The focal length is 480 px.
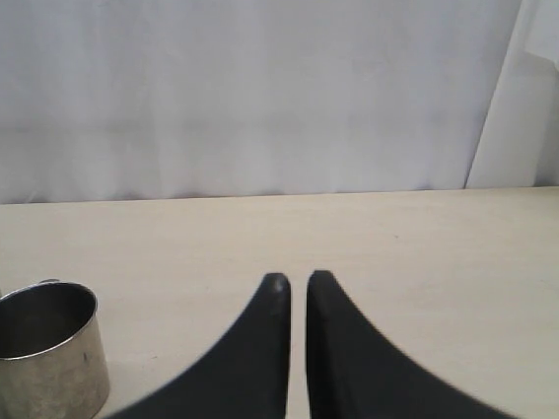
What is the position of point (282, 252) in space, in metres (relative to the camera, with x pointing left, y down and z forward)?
(-0.003, 0.051, 0.572)

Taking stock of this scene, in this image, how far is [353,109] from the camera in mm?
665

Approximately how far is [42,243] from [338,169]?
0.40 m

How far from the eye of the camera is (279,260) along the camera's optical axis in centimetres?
55.6

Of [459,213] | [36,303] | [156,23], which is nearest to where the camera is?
[36,303]

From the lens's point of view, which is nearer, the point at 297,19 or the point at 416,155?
the point at 297,19

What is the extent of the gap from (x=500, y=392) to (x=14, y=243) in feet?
1.80

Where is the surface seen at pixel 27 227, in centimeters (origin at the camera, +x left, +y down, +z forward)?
(32.7, 2.3, 63.8)

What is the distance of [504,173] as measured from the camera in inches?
28.80

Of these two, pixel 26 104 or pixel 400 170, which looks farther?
pixel 400 170

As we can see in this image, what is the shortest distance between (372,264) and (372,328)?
0.47 m

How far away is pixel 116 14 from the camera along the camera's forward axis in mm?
587

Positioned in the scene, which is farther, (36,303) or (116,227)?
(116,227)

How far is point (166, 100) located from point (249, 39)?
5.36 inches

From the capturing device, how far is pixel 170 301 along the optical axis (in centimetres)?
48.9

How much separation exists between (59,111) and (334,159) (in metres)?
0.38

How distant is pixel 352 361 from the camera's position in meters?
0.07

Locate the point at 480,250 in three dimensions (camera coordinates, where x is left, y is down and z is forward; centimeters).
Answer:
(-23.5, 4.8, 57.3)

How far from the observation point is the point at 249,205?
2.268 ft

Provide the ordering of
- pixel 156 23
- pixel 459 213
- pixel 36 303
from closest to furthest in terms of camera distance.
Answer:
pixel 36 303 < pixel 156 23 < pixel 459 213

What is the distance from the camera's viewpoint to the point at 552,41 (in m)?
0.62

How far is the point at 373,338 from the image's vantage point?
0.276 feet

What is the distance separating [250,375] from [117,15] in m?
0.61
